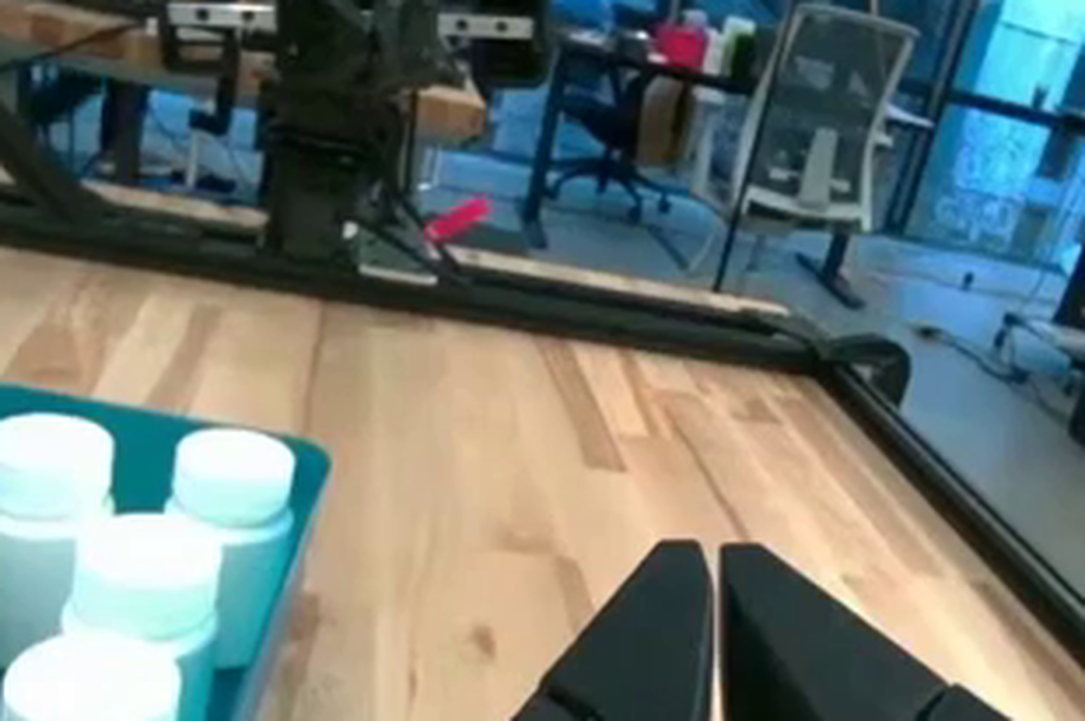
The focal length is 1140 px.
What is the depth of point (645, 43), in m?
4.450
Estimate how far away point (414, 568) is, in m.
0.461
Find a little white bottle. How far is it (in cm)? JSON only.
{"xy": [232, 463], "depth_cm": 35.1}
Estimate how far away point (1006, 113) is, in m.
5.125
